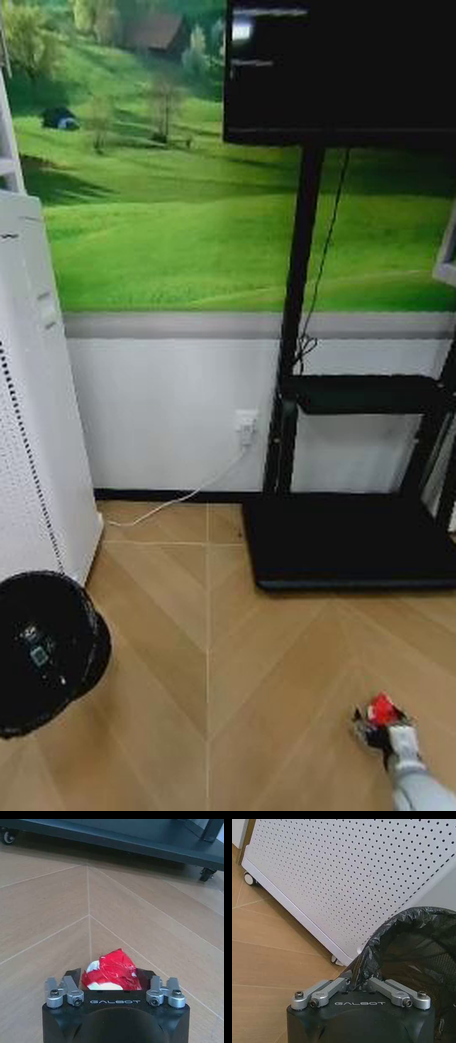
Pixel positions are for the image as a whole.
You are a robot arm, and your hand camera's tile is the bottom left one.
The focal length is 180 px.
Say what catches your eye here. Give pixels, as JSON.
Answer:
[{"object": "red-and-white crumpled scrap", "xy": [111, 971]}]

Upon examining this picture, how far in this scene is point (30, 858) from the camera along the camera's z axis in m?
0.372

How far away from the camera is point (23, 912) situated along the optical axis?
0.845 ft

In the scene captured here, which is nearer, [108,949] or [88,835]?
[108,949]

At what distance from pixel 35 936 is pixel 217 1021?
0.778ft

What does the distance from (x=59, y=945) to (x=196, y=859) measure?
0.346 metres

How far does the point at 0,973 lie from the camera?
185mm

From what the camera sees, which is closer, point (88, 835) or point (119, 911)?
point (119, 911)

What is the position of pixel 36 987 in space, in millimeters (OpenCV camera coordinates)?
(-79, 60, 186)

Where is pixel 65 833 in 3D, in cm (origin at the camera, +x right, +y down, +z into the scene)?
(-8.6, -18.2, 33.5)

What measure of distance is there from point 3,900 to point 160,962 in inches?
9.72

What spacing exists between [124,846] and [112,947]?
220mm

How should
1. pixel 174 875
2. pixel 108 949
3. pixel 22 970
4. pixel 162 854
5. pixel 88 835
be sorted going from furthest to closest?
pixel 174 875, pixel 162 854, pixel 88 835, pixel 108 949, pixel 22 970

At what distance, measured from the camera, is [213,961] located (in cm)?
28.2

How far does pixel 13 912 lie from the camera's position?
252mm

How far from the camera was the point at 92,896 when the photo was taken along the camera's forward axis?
327 mm

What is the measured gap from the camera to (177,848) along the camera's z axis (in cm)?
38.9

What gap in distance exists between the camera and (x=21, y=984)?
183mm
